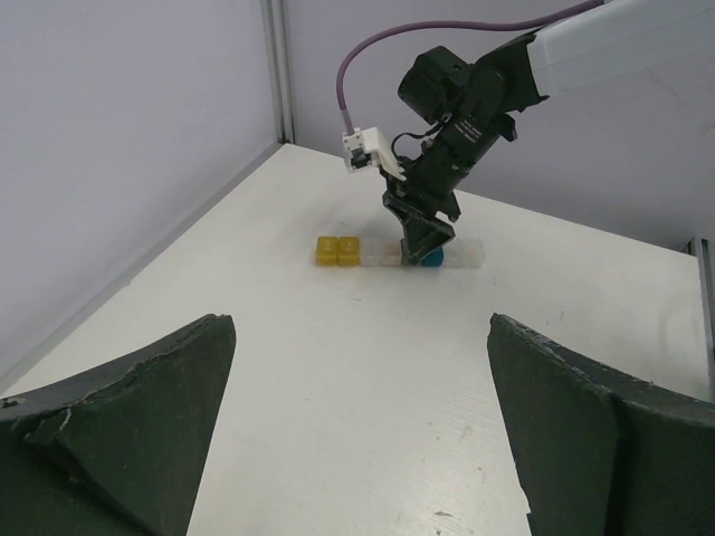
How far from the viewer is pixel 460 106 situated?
1.481ft

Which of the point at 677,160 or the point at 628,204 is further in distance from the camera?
the point at 628,204

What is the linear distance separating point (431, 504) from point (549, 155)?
0.536 m

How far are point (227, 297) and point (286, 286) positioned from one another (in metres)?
0.077

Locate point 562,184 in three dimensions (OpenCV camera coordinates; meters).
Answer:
(0.329, -0.141, 0.699)

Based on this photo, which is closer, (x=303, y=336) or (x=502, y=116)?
(x=502, y=116)

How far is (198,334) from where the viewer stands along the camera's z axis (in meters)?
0.122

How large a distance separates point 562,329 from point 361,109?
1.606ft

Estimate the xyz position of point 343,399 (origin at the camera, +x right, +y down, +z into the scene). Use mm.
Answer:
(-16, 137, 472)

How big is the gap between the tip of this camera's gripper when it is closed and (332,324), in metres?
0.394

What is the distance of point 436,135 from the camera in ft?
1.708

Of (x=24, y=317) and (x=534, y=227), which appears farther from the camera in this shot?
(x=534, y=227)

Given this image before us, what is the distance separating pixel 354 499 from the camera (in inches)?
15.86

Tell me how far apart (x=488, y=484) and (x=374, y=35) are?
63.1 cm

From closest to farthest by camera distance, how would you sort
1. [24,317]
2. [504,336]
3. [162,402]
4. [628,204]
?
[162,402]
[504,336]
[24,317]
[628,204]

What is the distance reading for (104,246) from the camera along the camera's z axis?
1.855 ft

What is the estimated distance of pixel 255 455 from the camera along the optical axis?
429 millimetres

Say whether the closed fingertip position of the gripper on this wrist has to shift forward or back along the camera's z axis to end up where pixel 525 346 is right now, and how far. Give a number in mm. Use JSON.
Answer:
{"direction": "back", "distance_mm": 36}

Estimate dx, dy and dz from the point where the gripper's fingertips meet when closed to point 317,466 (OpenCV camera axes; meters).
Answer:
(-0.039, 0.170, 0.274)

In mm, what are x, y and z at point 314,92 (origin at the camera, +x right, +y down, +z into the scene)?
(-78, -323, 781)

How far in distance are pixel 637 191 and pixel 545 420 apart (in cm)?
69.3

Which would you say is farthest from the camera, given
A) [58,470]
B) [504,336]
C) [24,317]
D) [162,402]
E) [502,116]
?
[24,317]

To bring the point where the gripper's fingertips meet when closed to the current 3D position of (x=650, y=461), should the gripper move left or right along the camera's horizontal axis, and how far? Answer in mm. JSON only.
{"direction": "right", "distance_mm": 43}

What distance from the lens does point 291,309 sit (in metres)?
0.554

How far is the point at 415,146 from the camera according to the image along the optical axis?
2.510 feet

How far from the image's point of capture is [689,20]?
1.007 ft

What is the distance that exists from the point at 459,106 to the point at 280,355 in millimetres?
336
